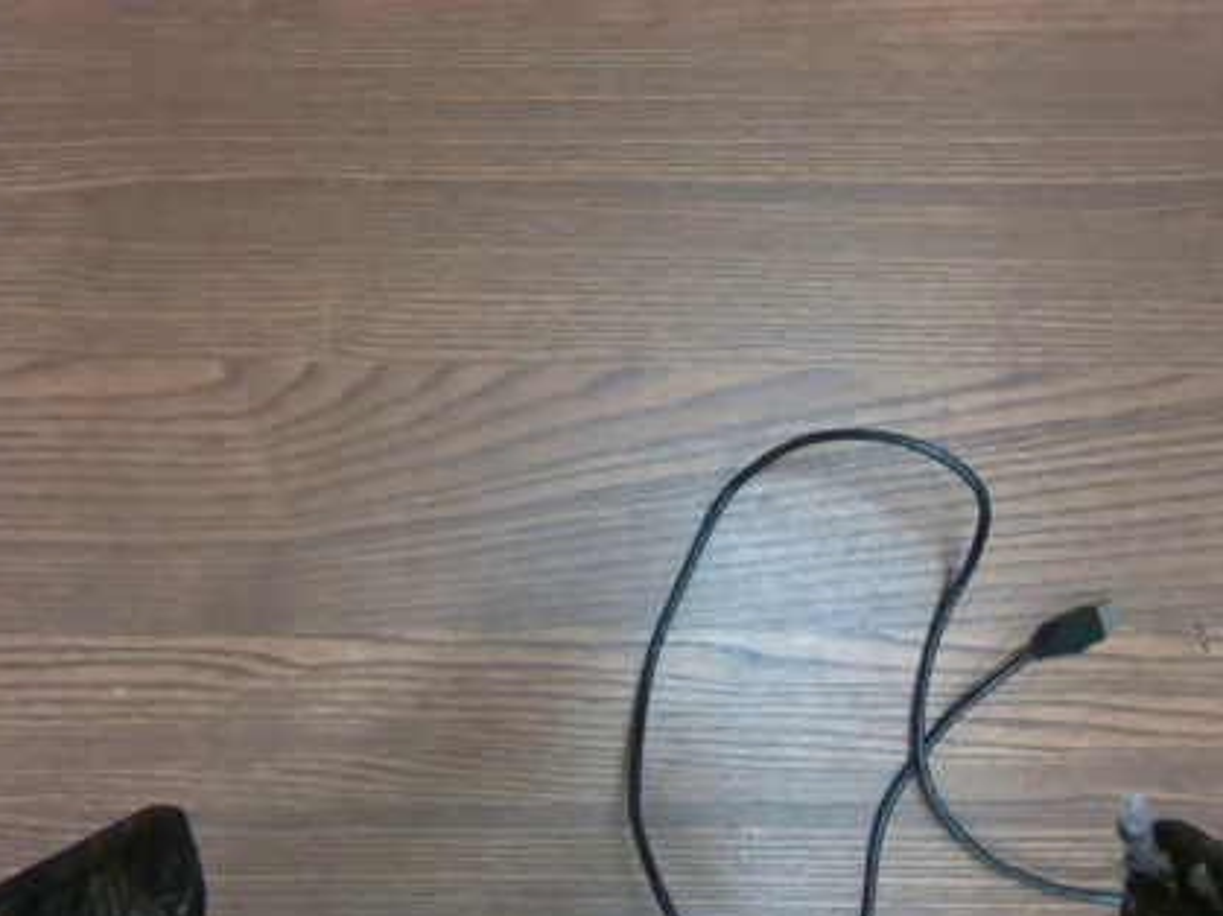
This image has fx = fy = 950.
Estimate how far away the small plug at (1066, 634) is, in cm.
43.9
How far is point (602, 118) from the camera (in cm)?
45.3
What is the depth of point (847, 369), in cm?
43.6
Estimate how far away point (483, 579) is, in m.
0.411
